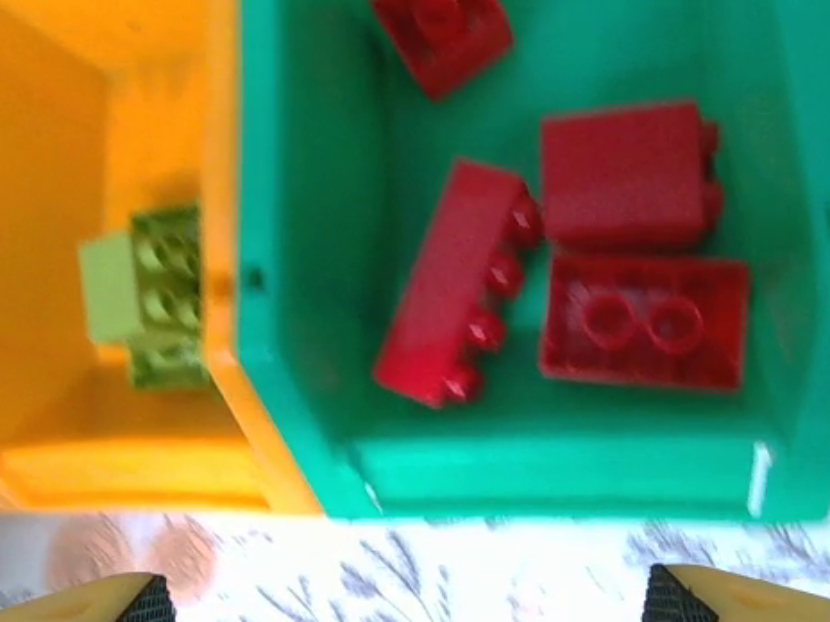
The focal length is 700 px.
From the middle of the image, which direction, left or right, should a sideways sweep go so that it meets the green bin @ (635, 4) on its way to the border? right
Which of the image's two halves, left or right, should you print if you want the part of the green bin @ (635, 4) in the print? right
